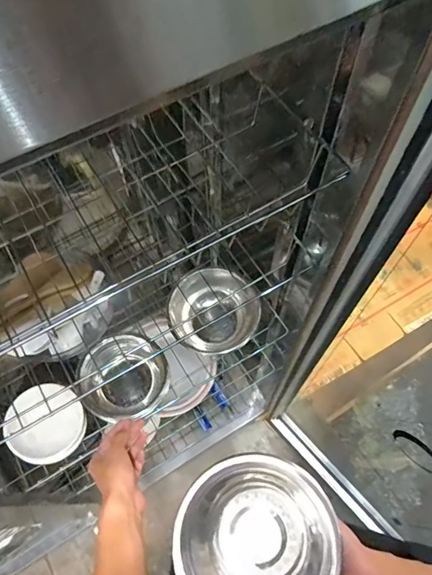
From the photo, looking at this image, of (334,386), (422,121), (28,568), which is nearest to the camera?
(422,121)

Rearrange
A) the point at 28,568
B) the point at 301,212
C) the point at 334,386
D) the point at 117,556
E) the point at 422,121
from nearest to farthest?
the point at 422,121 < the point at 117,556 < the point at 301,212 < the point at 28,568 < the point at 334,386

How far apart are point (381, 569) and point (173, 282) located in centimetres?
54.4

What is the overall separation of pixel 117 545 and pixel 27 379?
70.4 cm

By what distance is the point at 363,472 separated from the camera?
130.9cm

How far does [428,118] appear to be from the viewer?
28.2cm

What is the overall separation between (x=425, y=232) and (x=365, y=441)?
1004 millimetres

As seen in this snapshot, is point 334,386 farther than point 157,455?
Yes

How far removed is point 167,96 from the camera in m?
0.671

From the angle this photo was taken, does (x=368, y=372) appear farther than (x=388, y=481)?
Yes

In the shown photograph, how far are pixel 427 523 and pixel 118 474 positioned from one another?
1161 mm

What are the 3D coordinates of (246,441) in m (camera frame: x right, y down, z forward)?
(0.106, 0.534, 1.381)

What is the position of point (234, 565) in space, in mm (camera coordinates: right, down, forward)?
(18, 278, 390)

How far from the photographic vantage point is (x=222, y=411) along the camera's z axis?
124.8 cm

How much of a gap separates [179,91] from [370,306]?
3.896 ft

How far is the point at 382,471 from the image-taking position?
1.296m

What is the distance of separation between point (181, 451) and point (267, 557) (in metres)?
0.874

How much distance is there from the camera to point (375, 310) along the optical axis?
157.8cm

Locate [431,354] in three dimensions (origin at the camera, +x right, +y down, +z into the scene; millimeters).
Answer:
(813, 257, 1526)

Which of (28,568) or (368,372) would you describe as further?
(368,372)

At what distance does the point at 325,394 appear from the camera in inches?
56.87

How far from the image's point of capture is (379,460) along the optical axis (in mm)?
1312

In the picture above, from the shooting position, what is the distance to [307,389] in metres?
1.440
